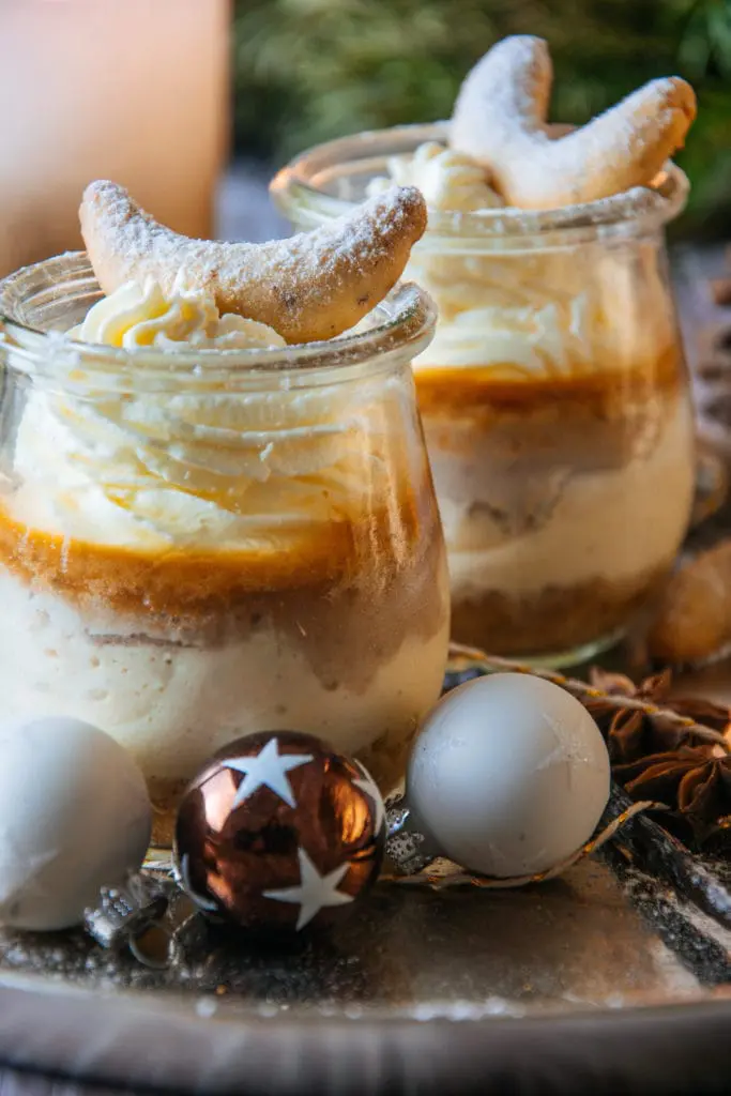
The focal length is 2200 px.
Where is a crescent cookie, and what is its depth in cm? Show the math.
Location: (260, 273)
Edges: (89, 249), (401, 270)
Apparent span = √((401 - 89)² + (270 - 249)²) = 313 px
Physical span ≈ 4.7 cm
Depth = focal length × physical span / apparent span = 2200 × 4.7 / 313 = 33.0 cm
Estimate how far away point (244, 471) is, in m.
0.317
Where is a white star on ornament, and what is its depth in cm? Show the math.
Location: (313, 891)
Edges: (264, 897), (349, 867)
Apparent span = √((349 - 264)² + (897 - 867)²) = 90 px
Physical span ≈ 1.2 cm
Depth = focal length × physical span / apparent span = 2200 × 1.2 / 90 = 29.3 cm
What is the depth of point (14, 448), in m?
0.333
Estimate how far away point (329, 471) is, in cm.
32.4
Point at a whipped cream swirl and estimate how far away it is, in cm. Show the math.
Location: (188, 440)
Edges: (20, 426), (382, 462)
Apparent span = √((382 - 20)² + (462 - 426)²) = 364 px
Physical span ≈ 5.3 cm
Depth = focal length × physical span / apparent span = 2200 × 5.3 / 364 = 32.0 cm
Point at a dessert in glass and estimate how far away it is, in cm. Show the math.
Location: (539, 350)
Edges: (496, 47), (588, 656)
Apparent span = √((588 - 496)² + (656 - 47)²) = 616 px
Physical span ≈ 11.5 cm
Depth = focal length × physical span / apparent span = 2200 × 11.5 / 616 = 41.1 cm
